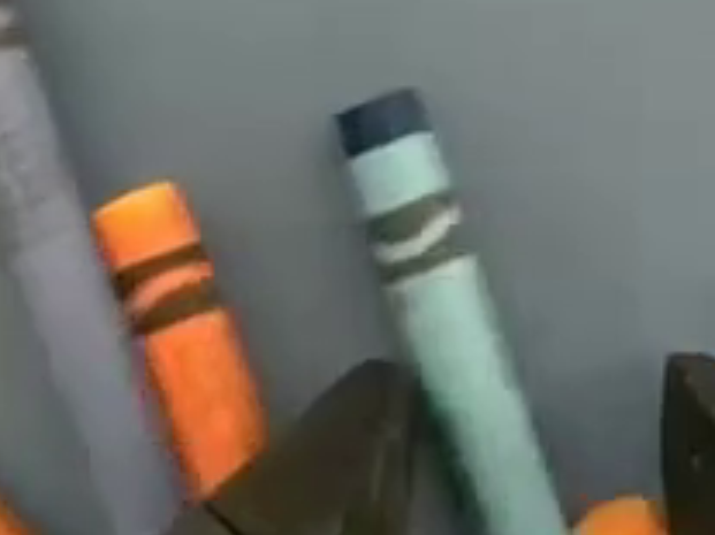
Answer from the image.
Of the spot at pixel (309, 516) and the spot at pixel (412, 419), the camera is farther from the spot at pixel (412, 419).
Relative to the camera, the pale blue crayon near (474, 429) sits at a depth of 11 cm.
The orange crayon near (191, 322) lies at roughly 10 cm from the camera.
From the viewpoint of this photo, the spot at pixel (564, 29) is 11 cm away.
